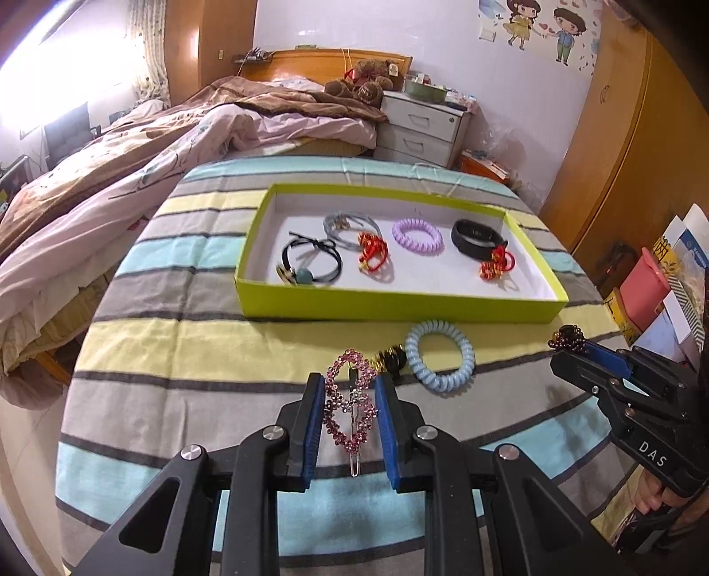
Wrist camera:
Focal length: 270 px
**Which is closer to the camera if you compare the spot at pixel column 193, row 136 and the spot at pixel column 410, row 93?**
spot at pixel column 193, row 136

**Work out how far the spot at pixel column 314, row 419 is from the camera's viewpoint. Give it in millimetres.**
89

**Find the real distance, not the image one, between the spot at pixel column 314, row 419 and the spot at pixel column 445, row 147. Give it in millimetres.**
1341

**which is deeper the spot at pixel column 445, row 147 or the spot at pixel column 347, row 230**
spot at pixel column 445, row 147

**Can you tell how far the spot at pixel column 197, row 197 is from the camera (millimetres)?**
282

